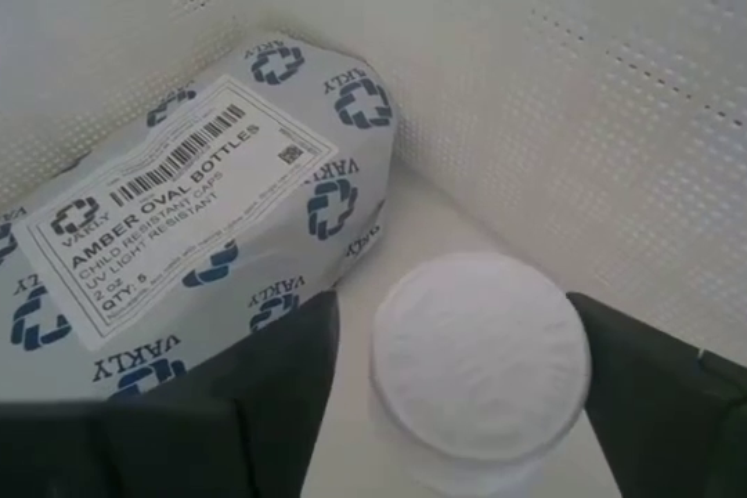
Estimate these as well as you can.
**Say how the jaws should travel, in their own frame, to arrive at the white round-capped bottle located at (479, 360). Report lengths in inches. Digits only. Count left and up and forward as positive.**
[-0.2, +0.0, -0.5]

